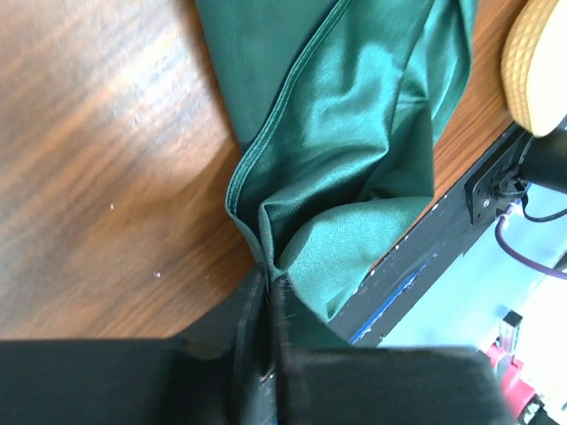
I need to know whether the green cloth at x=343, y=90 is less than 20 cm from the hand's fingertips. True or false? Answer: true
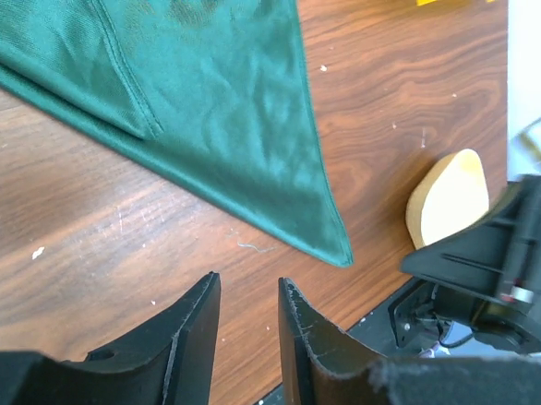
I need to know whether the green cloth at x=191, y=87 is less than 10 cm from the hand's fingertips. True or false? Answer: false
